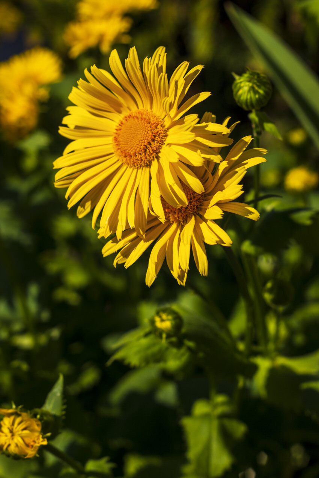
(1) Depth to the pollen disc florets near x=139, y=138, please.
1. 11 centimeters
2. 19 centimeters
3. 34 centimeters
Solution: 2
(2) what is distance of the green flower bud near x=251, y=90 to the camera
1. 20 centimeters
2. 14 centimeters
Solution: 1
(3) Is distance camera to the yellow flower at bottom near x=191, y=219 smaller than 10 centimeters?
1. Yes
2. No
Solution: 2
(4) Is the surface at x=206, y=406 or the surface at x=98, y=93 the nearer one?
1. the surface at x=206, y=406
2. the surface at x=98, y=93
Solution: 2
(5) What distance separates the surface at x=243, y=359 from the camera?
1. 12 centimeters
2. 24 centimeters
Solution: 2
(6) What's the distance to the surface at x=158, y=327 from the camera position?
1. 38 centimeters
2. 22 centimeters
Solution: 2
